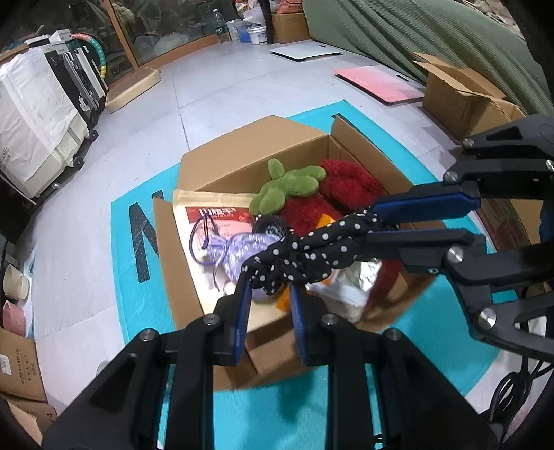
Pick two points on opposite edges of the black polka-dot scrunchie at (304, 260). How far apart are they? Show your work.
Physical span ~ 6.2 cm
Edges: (248, 276), (363, 237)
Apparent span = sqrt((363 - 248)**2 + (276 - 237)**2) = 121 px
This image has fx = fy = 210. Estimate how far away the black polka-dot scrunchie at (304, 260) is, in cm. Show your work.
Distance from the camera = focal length * physical span / apparent span = 210 * 6.2 / 121 = 10.8 cm
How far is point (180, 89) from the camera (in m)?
0.745
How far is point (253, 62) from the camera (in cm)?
77.0
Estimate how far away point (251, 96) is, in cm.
57.1
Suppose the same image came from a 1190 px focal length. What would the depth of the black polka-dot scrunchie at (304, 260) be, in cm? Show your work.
Distance from the camera = focal length * physical span / apparent span = 1190 * 6.2 / 121 = 61.0 cm
